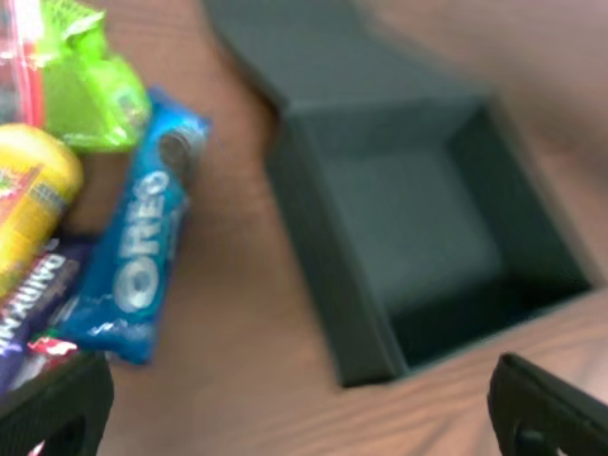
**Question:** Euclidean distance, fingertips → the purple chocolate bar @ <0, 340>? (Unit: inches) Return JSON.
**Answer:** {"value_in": 7.9}

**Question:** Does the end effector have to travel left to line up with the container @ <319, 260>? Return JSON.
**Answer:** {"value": false}

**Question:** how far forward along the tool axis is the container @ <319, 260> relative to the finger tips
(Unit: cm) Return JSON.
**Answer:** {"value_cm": 17.3}

